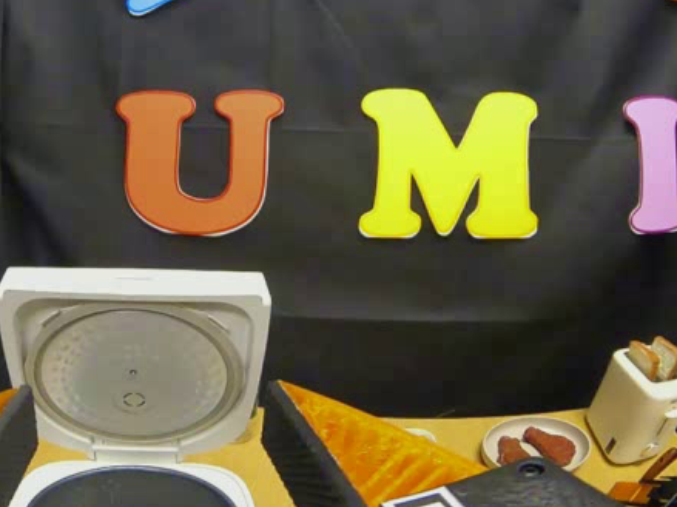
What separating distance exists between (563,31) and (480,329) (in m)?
0.623

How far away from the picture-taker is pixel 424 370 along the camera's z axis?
898 mm

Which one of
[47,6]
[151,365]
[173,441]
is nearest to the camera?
[151,365]

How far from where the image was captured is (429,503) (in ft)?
0.286

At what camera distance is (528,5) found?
77.1 cm

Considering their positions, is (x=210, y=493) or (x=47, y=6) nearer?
(x=210, y=493)

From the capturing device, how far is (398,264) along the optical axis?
0.864 meters

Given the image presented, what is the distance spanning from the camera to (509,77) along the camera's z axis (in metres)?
0.806

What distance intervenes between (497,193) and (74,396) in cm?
73.8

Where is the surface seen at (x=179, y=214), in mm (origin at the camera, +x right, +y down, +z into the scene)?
(-281, -76, 838)

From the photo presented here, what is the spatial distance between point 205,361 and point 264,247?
0.470m

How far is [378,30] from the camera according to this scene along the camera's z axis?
0.790m

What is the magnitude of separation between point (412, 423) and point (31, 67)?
1.025 m

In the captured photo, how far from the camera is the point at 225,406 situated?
1.415 feet

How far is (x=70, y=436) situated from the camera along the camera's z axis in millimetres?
402

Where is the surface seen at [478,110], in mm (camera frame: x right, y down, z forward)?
(262, -267, 819)

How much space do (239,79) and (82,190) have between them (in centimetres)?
37.9

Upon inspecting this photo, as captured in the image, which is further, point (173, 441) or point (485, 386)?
point (485, 386)

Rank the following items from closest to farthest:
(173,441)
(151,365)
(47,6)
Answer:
(151,365), (173,441), (47,6)

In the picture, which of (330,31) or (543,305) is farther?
(543,305)

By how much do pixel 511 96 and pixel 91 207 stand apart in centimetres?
80.9

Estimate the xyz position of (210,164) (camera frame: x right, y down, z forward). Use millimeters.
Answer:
(-222, -178, 827)

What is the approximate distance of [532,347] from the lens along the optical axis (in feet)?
2.930
